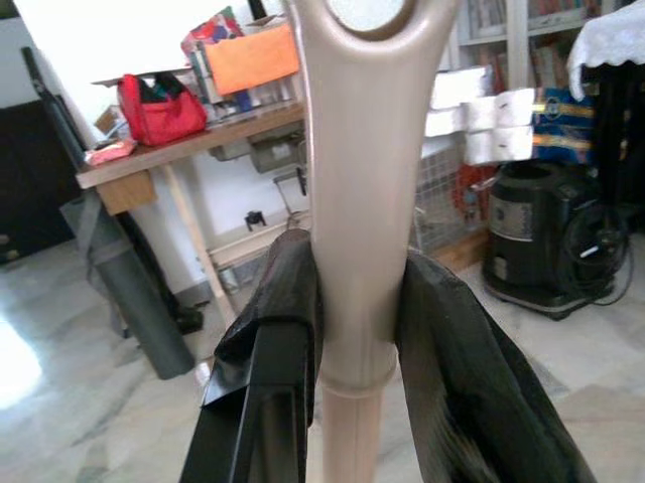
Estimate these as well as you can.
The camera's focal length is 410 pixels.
For this image, is the camera closer to the spot at [147, 181] or not, when compared with the spot at [212, 109]?
yep
How far are the spot at [213, 252] and the spot at [123, 202] from each other? Answer in a sentence.
The actual distance between the spot at [213, 252] and the spot at [123, 202] is close to 470 millimeters.
Depth to the spot at [123, 202], please. Tell me briefly.
The scene depth at the spot at [123, 202] is 1043 millimeters.
Find the distance between the spot at [228, 65] and the spot at [147, 181]. Answer in a sentence.
The vector from the spot at [228, 65] to the spot at [147, 181] has a length of 396 millimeters.
depth of the spot at [213, 252]
Answer in a sentence.
The range from the camera to the spot at [213, 252] is 1479 millimeters.
